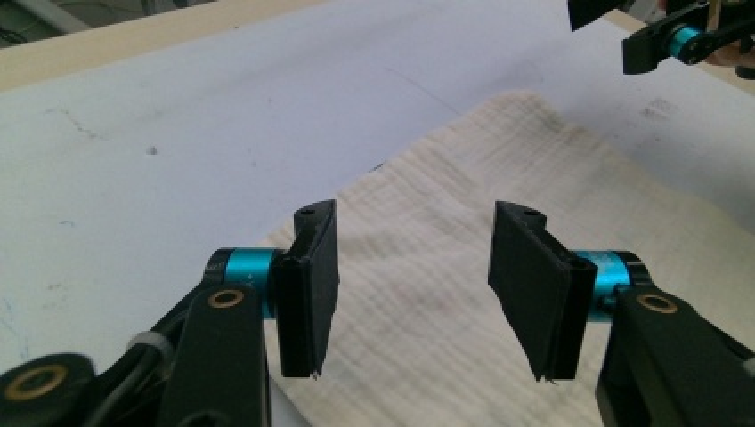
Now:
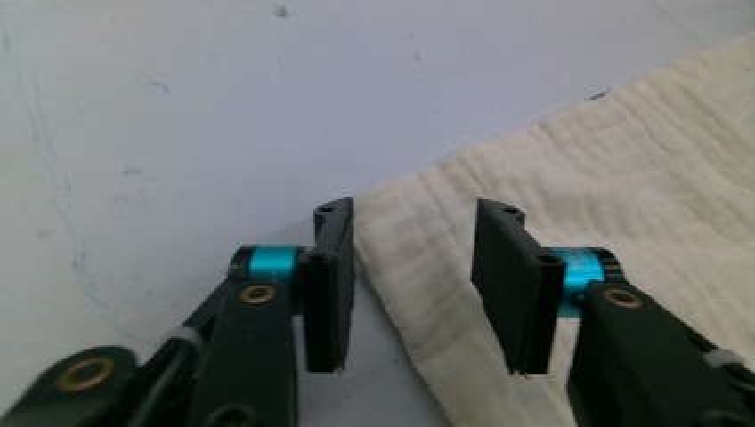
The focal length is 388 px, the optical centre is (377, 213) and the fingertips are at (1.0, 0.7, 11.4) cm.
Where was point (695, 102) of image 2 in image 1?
[440, 158]
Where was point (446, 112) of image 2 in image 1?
[274, 199]
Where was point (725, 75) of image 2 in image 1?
[466, 134]
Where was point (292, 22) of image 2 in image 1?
[162, 157]
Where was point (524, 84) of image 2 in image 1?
[326, 168]
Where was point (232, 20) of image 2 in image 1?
[117, 165]
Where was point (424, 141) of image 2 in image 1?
[261, 222]
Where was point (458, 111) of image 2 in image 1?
[283, 196]
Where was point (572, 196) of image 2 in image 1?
[357, 238]
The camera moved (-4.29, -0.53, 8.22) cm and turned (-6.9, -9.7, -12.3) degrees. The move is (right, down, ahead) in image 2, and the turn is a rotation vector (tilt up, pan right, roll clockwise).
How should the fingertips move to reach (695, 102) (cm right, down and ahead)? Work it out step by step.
In image 1: (440, 158)
Lens distortion: small
Without the rotation = (440, 158) rotated by (6.9, 9.7, 12.3) degrees = (528, 129)
Parallax in x = 528 - 695 = -167 px
Pixels from centre = 528 - 377 = 151 px
Depth = (focal length * move right - pixels from centre * move ahead) / parallax = (388 * (-4.29) - 151 * 8.22) / (-167) = (-1664.52 - 1241.22) / (-167) = -2905.74 / (-167) = 17.4 cm
Right of the camera: about 14.4 cm
Down from the camera: about -5.1 cm
From the fingertips = (right, down, depth) - fingertips = (14.4, -5.1, 17.4) - (1.0, 0.7, 11.4) = (13.4, -5.8, 6.0) cm
Between the fingers? no
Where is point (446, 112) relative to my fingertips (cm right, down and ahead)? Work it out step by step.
In image 1: (274, 199)
Lens distortion: small
Without the rotation = (274, 199) rotated by (6.9, 9.7, 12.3) degrees = (351, 139)
Parallax in x = 351 - 446 = -95 px
Pixels from centre = 351 - 377 = -26 px
Depth = (focal length * move right - pixels from centre * move ahead) / parallax = (388 * (-4.29) - (-26) * 8.22) / (-95) = (-1664.52 - (-213.72)) / (-95) = -1450.8 / (-95) = 15.3 cm
Right of the camera = (x - centre x) * depth / focal length = (446 - 377) * 15.3 / 388 = 2.7 cm
Down from the camera = (y - centre y) * depth / focal length = (112 - 213) * 15.3 / 388 = -4.0 cm
From the fingertips = (right, down, depth) - fingertips = (2.7, -4.0, 15.3) - (1.0, 0.7, 11.4) = (1.7, -4.7, 3.9) cm
Between the fingers? no
